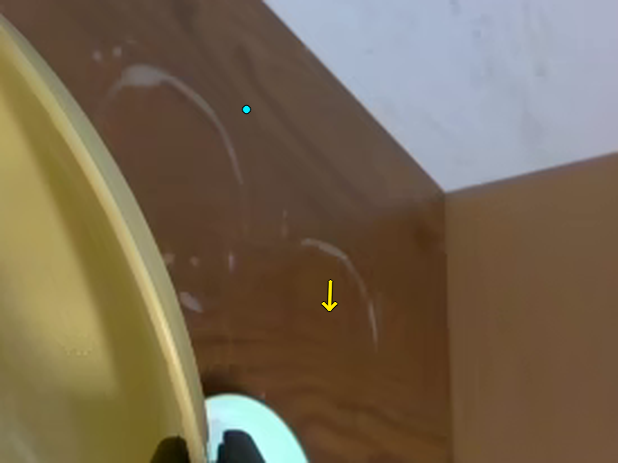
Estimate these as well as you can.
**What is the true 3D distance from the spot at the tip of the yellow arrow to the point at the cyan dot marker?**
18.0 cm

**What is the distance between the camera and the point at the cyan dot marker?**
57.7 cm

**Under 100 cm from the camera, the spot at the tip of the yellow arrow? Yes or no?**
yes

